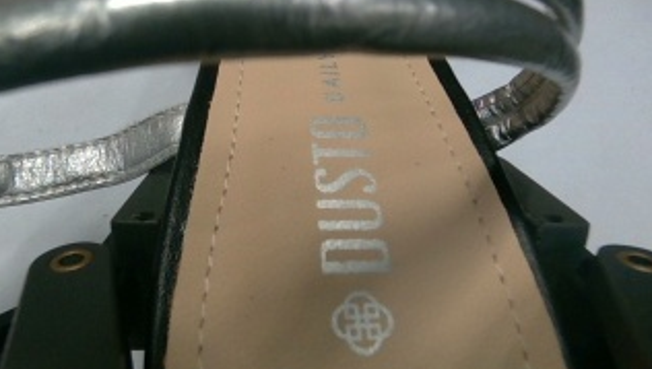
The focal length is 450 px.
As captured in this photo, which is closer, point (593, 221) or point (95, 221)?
point (95, 221)

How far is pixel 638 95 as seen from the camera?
0.153m

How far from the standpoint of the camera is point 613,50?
0.162m

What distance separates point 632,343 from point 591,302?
0.012 meters

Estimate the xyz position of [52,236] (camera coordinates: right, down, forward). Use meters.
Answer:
(-0.064, 0.012, 0.102)

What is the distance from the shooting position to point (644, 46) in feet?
0.542

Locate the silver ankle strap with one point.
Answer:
(225, 1)

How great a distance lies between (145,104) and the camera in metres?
0.124

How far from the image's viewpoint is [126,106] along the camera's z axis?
0.401 feet

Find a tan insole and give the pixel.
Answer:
[349,248]

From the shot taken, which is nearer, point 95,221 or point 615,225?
point 95,221

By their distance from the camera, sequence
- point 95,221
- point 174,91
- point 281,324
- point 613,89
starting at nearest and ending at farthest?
point 281,324, point 95,221, point 174,91, point 613,89

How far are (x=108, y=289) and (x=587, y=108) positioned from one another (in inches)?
5.83

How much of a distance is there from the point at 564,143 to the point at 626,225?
29 mm

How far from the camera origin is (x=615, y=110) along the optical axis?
149 mm

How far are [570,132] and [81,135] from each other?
0.143m

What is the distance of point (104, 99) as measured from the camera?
4.81 inches

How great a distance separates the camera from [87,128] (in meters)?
0.117

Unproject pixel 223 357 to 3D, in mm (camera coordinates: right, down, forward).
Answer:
(-11, 19, 48)
